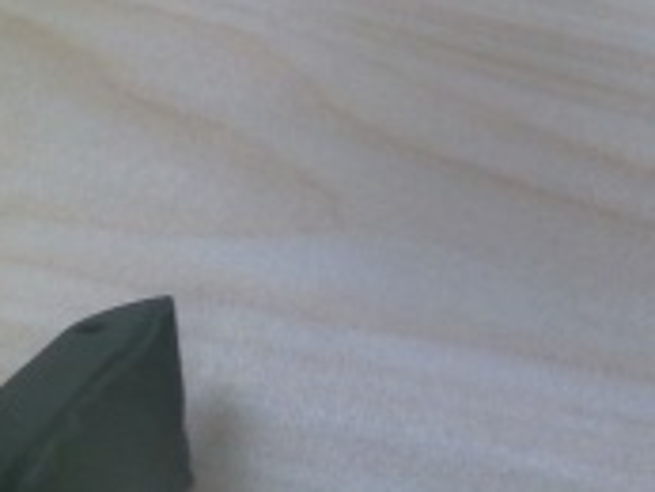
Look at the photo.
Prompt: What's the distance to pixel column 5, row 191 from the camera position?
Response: ~129 mm

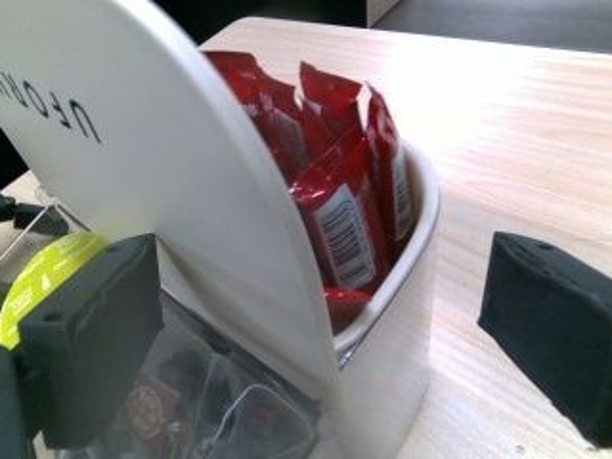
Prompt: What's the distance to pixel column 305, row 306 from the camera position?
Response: ~74 mm

